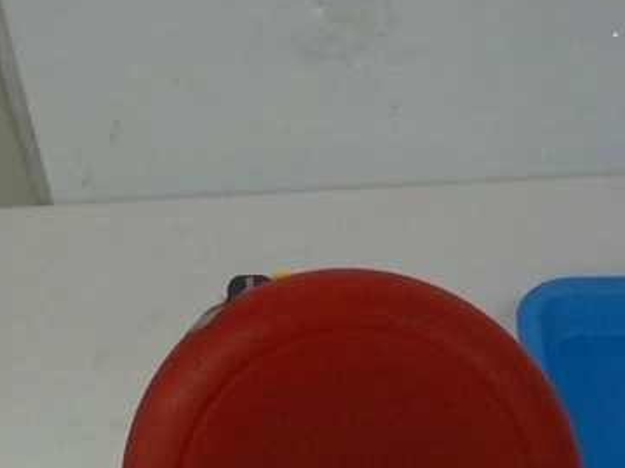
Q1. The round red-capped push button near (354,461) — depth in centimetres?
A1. 6.3 cm.

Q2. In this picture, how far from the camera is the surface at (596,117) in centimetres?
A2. 59.3 cm.

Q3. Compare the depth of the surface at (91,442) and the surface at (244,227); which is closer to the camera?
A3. The surface at (91,442).

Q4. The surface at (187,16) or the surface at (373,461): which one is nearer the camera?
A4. The surface at (373,461).

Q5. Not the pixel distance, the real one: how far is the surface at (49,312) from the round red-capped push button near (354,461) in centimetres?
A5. 55.7 cm.

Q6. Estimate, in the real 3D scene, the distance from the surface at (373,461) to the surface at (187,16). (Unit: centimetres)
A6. 60.5 cm.

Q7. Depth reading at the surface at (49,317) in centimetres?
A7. 56.4 cm.

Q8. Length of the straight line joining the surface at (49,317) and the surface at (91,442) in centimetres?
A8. 14.3 cm.

